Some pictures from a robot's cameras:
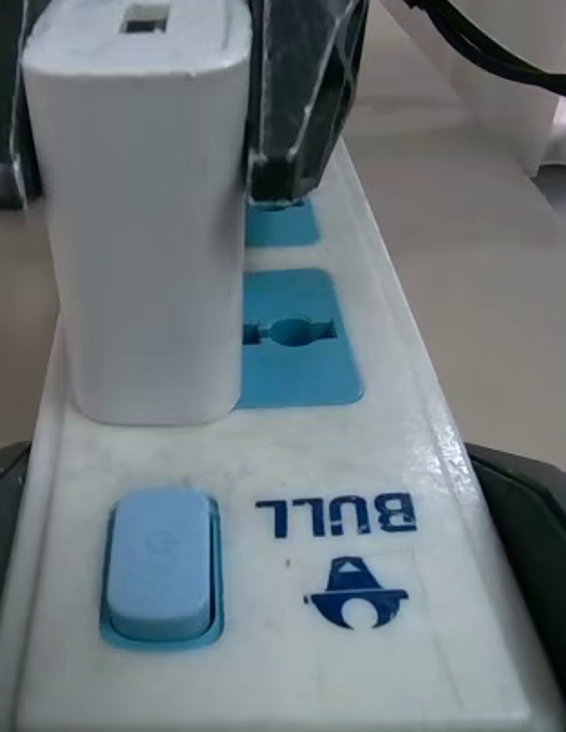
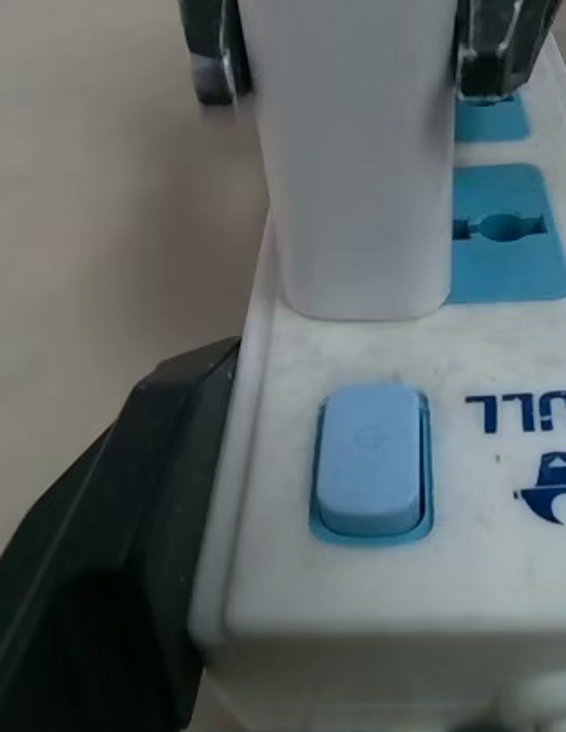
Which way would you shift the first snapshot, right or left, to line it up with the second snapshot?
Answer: right
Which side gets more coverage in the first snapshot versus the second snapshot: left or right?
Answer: right
